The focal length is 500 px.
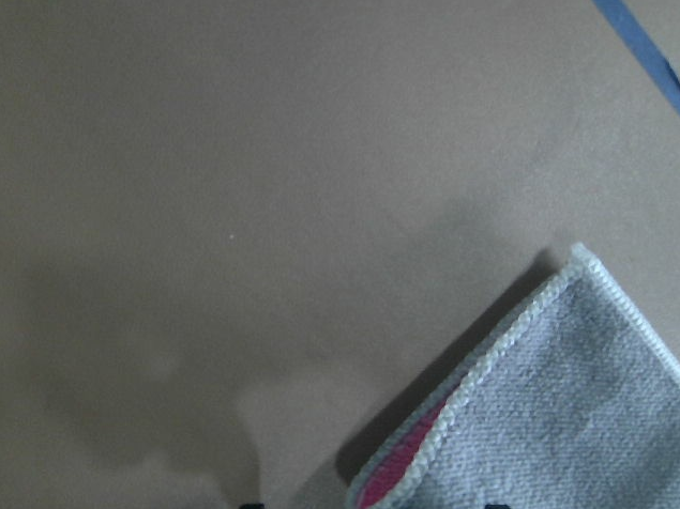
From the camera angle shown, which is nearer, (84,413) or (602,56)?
(84,413)

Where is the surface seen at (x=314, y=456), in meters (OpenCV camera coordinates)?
(-0.008, 0.066, 0.161)

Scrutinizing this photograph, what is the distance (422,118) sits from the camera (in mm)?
168

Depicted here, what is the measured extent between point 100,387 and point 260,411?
4.8 cm

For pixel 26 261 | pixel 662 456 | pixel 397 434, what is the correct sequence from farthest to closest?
pixel 662 456 → pixel 397 434 → pixel 26 261

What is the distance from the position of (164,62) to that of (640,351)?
0.19 metres

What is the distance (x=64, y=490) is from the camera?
146 millimetres

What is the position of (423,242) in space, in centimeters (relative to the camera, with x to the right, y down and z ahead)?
(2.8, -0.4, 16.8)

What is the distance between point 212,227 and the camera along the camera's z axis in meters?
0.15

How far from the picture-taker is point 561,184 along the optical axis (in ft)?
0.59

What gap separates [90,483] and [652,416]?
0.641 ft

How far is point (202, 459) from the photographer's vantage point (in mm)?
154

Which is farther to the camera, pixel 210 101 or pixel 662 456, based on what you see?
pixel 662 456

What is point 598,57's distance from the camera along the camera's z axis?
7.14 inches

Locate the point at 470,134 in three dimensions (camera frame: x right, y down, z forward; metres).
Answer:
(0.045, -0.041, 0.171)

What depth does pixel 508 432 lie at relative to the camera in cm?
17.0

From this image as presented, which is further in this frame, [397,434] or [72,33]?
[397,434]

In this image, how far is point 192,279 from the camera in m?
0.15

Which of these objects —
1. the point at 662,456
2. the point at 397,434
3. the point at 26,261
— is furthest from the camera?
the point at 662,456

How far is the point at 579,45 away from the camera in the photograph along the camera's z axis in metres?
0.18

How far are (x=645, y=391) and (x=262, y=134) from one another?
6.56 inches

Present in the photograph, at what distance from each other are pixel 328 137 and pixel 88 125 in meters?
0.07

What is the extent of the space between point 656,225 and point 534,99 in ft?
0.22
